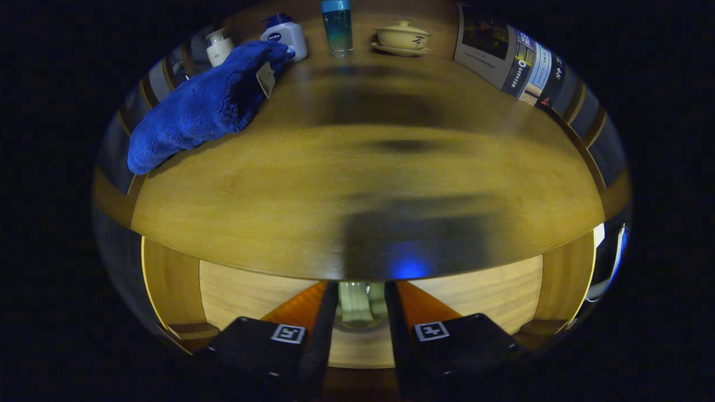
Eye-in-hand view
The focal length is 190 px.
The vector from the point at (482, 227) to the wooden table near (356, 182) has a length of 0.066 metres.
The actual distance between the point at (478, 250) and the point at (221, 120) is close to 0.159 metres.
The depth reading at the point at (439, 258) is 0.070 metres.
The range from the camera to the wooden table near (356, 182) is 0.088 metres.
